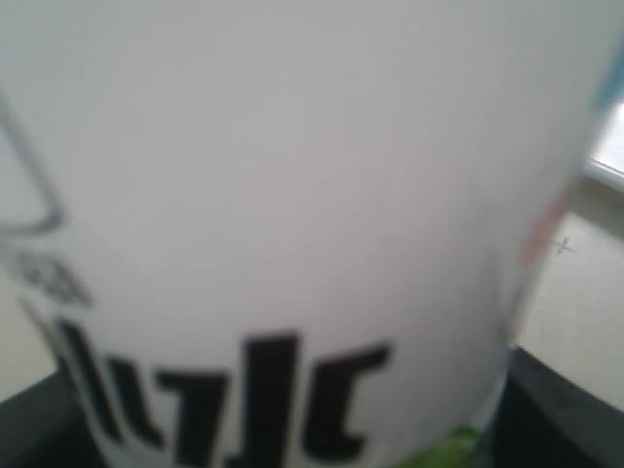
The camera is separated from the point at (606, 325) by 14.6 centimetres.
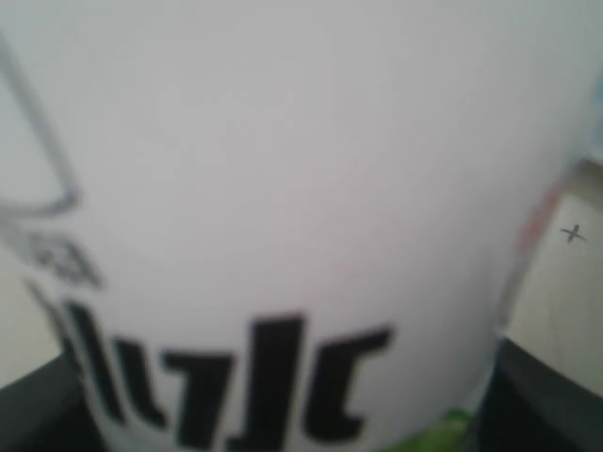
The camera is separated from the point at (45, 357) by 17.3 centimetres.
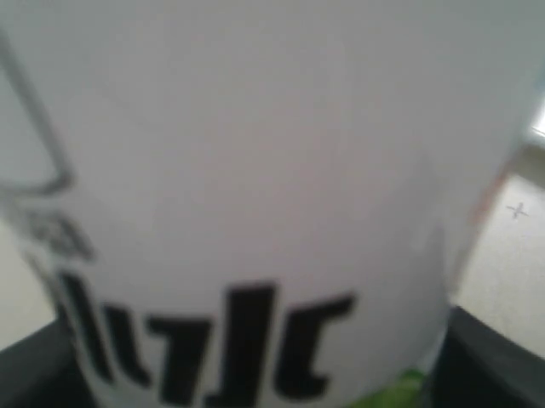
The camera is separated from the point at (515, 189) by 17.6 centimetres.
